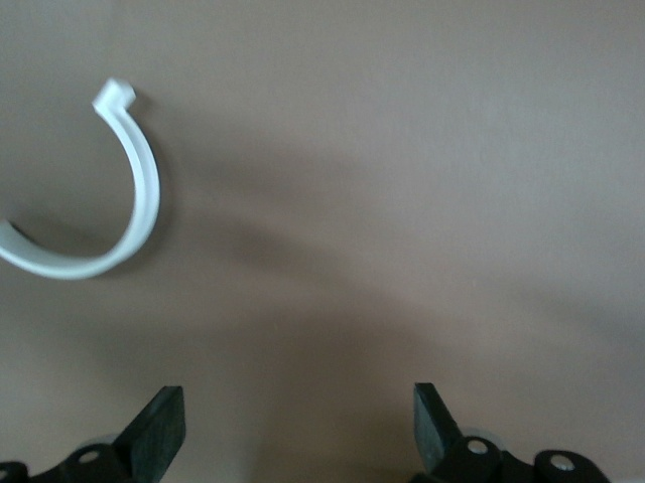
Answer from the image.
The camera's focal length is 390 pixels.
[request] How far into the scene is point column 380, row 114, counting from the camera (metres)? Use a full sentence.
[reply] From where the picture was taken, point column 380, row 114 is about 0.297 m away.
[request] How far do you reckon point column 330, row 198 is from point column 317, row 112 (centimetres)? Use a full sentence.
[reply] Point column 317, row 112 lies at a distance from point column 330, row 198 of about 6.8 cm.
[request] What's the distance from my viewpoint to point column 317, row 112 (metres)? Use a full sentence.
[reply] The z-distance from the camera to point column 317, row 112 is 0.300 m.
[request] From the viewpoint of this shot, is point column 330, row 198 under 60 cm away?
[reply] Yes
